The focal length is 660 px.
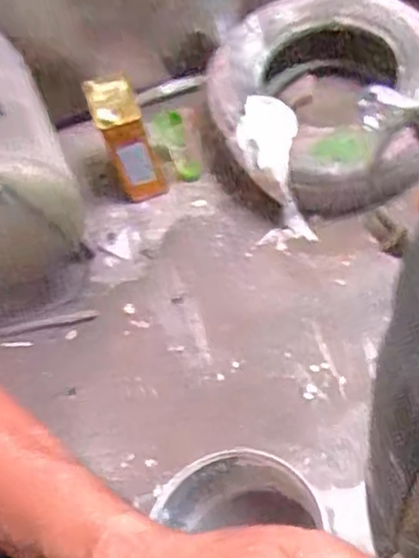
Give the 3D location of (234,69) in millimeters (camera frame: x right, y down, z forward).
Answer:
(75, -512, 1805)

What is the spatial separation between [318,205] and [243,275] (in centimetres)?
25.6

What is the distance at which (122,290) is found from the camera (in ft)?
5.598

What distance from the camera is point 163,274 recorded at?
171.8 cm

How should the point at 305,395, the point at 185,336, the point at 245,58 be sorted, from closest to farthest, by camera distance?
the point at 305,395
the point at 185,336
the point at 245,58

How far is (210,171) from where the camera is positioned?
1.767m

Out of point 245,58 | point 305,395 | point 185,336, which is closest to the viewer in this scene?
point 305,395

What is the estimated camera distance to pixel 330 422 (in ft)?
4.630

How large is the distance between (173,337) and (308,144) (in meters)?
0.550

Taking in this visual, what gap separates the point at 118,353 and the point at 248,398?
1.095 ft

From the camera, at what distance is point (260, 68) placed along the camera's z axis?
1.852 meters

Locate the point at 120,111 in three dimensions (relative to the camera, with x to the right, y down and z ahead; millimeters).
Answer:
(-190, -366, 1657)

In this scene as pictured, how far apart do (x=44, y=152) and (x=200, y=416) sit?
62.0 cm

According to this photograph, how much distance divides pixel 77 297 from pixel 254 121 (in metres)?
0.588

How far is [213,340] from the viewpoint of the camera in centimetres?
158.6

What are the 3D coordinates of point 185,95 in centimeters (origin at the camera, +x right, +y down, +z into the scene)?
(-5.2, -48.2, 196.4)

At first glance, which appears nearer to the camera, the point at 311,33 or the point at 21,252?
the point at 21,252

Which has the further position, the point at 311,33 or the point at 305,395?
the point at 311,33

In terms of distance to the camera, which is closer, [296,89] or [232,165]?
[232,165]

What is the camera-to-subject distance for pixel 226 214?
68.60 inches

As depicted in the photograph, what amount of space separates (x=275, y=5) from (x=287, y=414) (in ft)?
3.527

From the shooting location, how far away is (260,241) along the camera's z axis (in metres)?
1.704

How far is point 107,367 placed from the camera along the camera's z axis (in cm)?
158.6
